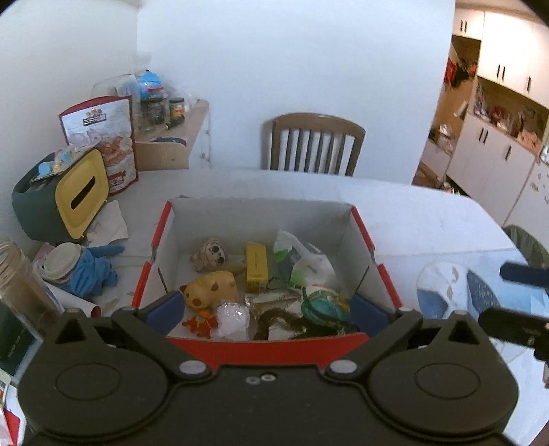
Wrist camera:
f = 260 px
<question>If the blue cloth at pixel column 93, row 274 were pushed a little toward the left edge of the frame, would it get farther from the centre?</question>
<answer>Yes</answer>
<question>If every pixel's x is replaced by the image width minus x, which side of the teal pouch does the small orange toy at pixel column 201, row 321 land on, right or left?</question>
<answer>Right</answer>
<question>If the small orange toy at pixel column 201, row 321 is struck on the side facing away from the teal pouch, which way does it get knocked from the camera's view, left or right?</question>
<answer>Right</answer>
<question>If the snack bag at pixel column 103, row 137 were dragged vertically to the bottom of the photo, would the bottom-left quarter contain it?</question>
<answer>Yes</answer>
